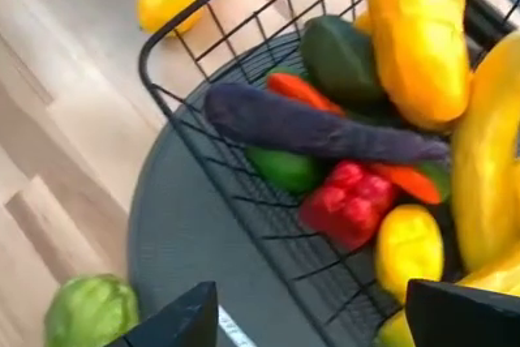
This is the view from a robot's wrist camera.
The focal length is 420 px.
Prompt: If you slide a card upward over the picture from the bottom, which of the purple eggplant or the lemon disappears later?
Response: The purple eggplant.

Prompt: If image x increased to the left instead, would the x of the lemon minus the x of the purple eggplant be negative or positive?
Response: Negative.

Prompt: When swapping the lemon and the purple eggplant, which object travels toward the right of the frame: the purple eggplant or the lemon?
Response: The purple eggplant.

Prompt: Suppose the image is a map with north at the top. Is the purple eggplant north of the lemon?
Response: Yes.

